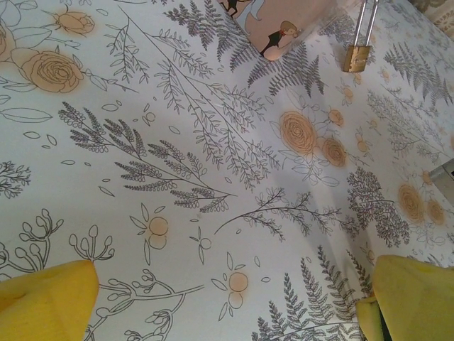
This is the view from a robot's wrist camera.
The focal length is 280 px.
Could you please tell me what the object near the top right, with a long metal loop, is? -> A padlock.
How far past the fingertips, in the pointing direction, is the point seen at (305,11) in millimetres? Answer in a sentence. -> Only counting the approach direction, the point seen at (305,11) is forward of the fingertip plane by 158 millimetres.
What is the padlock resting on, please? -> A cloth or sheet with a floral print.
Should the jaws be shifted right to match up with the padlock seen at (356,57)? -> yes
Can you confirm the jaws are lined up with the point seen at (305,11) to within 51 millimetres? -> no
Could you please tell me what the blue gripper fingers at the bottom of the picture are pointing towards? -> The fingers are yellow, not blue.
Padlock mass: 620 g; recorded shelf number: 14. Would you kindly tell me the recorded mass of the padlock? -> The recorded mass of the padlock is 620 g.
